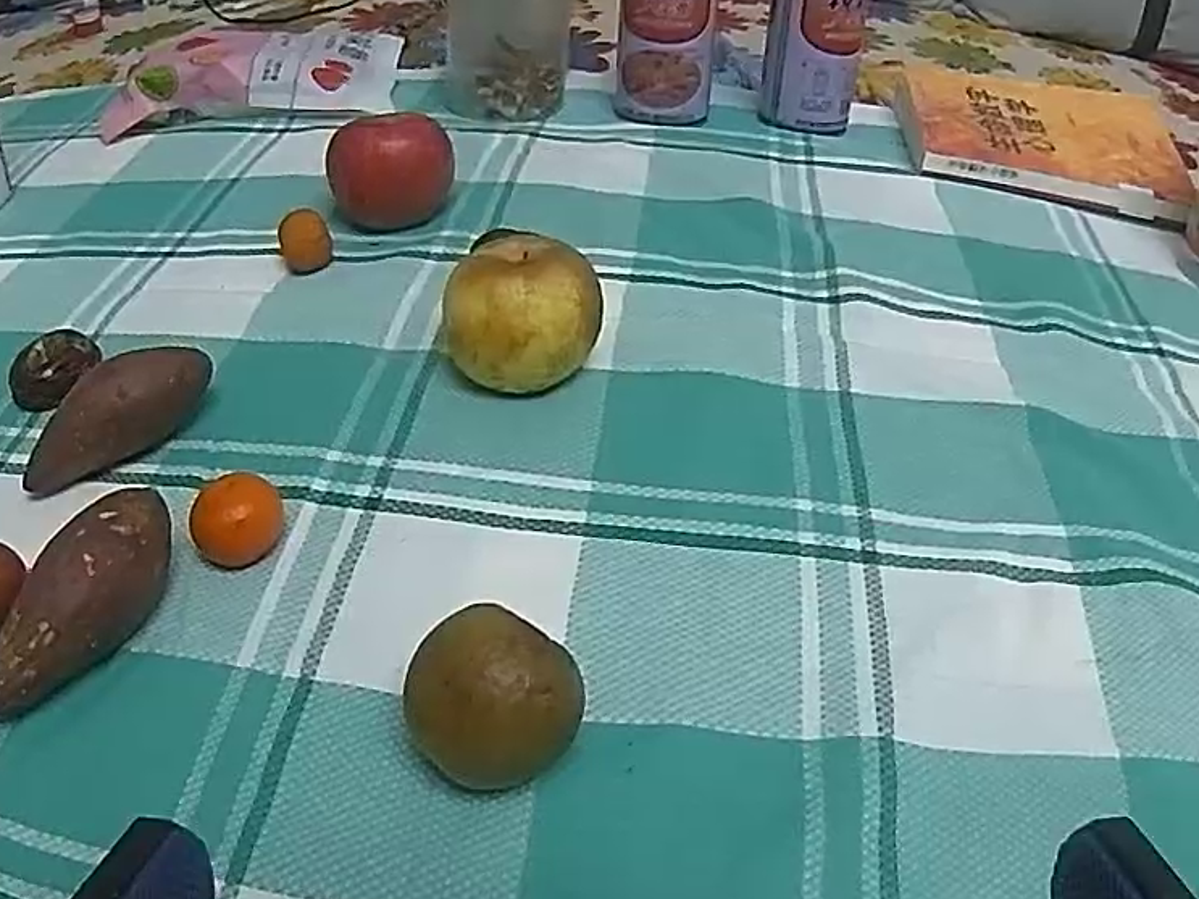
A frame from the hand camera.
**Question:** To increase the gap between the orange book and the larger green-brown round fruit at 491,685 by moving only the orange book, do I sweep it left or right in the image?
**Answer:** Right.

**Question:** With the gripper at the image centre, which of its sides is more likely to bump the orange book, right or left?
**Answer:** Right.

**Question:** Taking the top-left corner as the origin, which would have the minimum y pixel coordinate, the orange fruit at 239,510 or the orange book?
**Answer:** The orange book.

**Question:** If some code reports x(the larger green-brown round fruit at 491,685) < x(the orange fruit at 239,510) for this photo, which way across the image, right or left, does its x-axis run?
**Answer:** Left.

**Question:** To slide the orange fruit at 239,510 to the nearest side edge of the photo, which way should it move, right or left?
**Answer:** Left.

